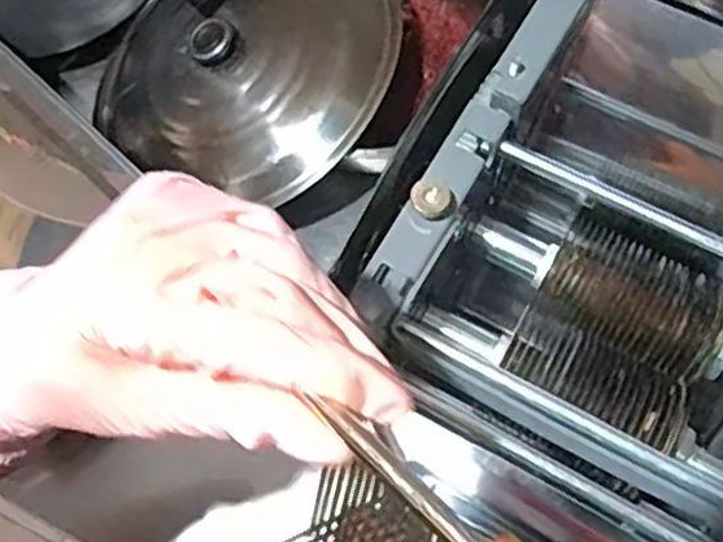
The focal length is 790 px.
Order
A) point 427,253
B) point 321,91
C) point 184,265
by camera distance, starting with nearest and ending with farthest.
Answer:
point 184,265 < point 427,253 < point 321,91

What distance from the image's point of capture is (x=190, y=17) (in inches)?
28.08

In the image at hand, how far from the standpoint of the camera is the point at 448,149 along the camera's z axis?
40.3 cm

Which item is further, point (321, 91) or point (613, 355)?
point (321, 91)

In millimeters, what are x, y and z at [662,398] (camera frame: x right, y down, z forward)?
(151, 64, 397)

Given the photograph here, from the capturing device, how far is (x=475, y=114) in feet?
1.35

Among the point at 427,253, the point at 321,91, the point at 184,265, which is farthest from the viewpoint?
the point at 321,91

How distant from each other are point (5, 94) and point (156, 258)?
0.61 m

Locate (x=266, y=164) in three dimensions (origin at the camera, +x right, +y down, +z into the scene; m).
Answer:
(-0.079, -0.090, 0.656)

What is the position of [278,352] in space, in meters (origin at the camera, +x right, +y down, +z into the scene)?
(-0.024, 0.023, 0.229)

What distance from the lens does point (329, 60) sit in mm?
662

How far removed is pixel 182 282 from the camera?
223 millimetres

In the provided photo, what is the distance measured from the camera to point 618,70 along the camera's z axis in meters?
0.75

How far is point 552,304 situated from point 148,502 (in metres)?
0.59

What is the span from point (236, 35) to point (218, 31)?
0.02 metres

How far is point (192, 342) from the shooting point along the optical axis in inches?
8.75

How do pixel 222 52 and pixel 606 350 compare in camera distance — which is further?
pixel 222 52

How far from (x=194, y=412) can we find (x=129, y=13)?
2.042 ft

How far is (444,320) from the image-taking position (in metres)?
0.43

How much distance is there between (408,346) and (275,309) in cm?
14.6

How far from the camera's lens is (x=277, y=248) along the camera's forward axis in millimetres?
252

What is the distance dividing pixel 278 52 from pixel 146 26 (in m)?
0.19

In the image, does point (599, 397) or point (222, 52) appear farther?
point (222, 52)
